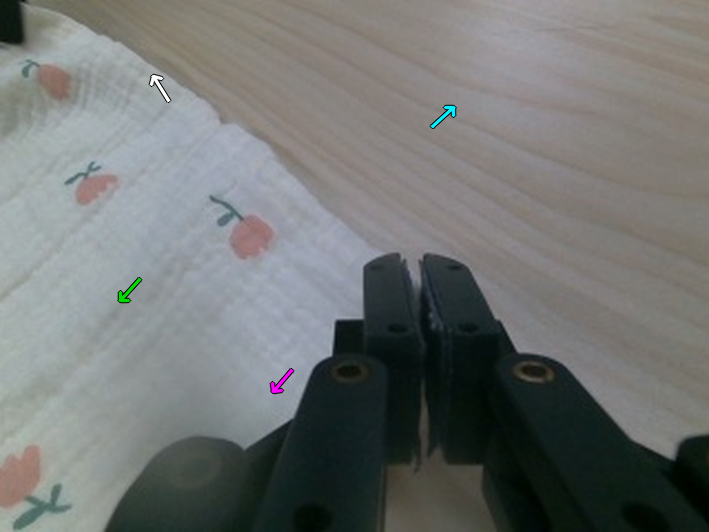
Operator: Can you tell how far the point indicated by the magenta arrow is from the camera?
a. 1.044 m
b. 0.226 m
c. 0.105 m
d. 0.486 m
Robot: c. 0.105 m
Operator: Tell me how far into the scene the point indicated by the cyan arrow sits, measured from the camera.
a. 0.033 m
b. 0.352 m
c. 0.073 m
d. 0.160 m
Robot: d. 0.160 m
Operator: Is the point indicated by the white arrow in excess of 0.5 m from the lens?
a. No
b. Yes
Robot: a. No
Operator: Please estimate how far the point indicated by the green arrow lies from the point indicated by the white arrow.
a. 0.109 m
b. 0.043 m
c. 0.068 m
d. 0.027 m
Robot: a. 0.109 m
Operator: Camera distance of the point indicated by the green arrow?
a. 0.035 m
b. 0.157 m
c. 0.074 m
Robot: b. 0.157 m
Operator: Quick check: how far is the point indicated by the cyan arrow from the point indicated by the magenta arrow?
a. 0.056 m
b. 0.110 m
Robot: b. 0.110 m
